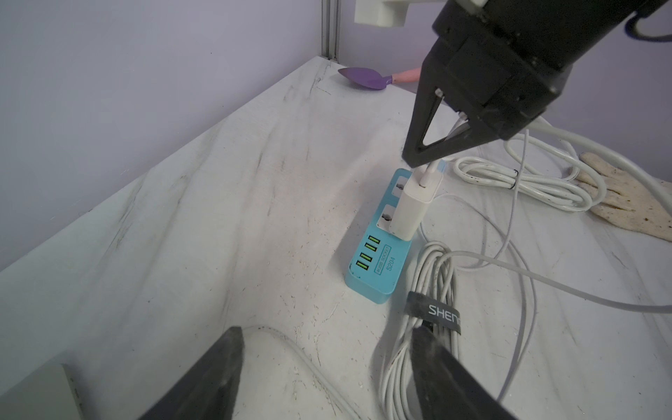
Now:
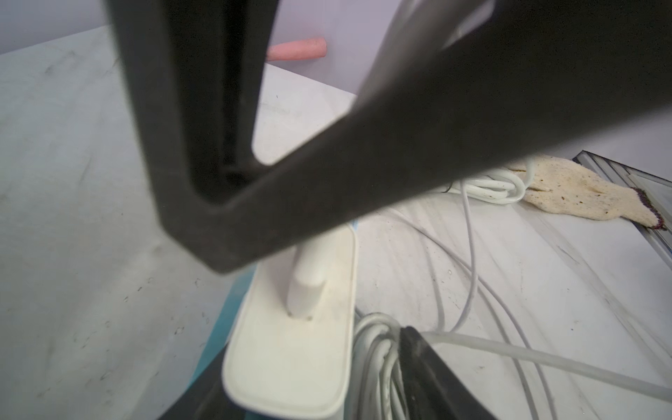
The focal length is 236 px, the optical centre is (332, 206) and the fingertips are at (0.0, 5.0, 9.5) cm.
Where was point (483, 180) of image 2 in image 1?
[548, 188]
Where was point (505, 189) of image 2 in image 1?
[569, 198]
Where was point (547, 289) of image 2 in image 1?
[577, 274]
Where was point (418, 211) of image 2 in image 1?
[486, 203]
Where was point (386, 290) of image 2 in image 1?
[449, 239]
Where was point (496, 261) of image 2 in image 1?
[539, 246]
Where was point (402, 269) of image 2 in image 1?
[462, 232]
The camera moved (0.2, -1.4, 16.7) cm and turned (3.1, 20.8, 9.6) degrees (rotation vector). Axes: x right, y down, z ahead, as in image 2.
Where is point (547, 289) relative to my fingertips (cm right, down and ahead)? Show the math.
In image 1: (577, 274)
Lens distortion: small
With the camera's turn undone = (577, 274) rotated by (-3.1, -20.8, -9.6) degrees = (451, 244)
Shift in x = 451 - 547 = -96 px
Pixels from centre = 451 - 332 = 119 px
Depth = (focal length * move right - pixels from centre * move ahead) / shift = (236 * 0.2 - 119 * 16.7) / (-96) = (47.2 - 1987.3) / (-96) = -1940.1 / (-96) = 20.2 cm
Right of the camera ~ 18.5 cm
Down from the camera ~ 6.7 cm
From the fingertips = (right, down, depth) - fingertips = (18.5, 6.7, 20.2) - (0.0, 5.0, 9.5) = (18.5, 1.7, 10.7) cm
If I closed now, would that point be between the fingertips? no
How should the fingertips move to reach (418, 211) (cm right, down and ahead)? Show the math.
In image 1: (486, 203)
Lens distortion: small
With the camera's turn undone = (486, 203) rotated by (-3.1, -20.8, -9.6) degrees = (383, 200)
Shift in x = 383 - 418 = -35 px
Pixels from centre = 383 - 332 = 51 px
Depth = (focal length * move right - pixels from centre * move ahead) / shift = (236 * 0.2 - 51 * 16.7) / (-35) = (47.2 - 851.7) / (-35) = -804.5 / (-35) = 23.0 cm
Right of the camera = (x - centre x) * depth / focal length = (418 - 332) * 23.0 / 236 = 8.4 cm
Down from the camera = (y - centre y) * depth / focal length = (211 - 206) * 23.0 / 236 = 0.5 cm
From the fingertips = (right, down, depth) - fingertips = (8.4, 0.5, 23.0) - (0.0, 5.0, 9.5) = (8.4, -4.5, 13.5) cm
If I closed now, would that point be between the fingertips? no
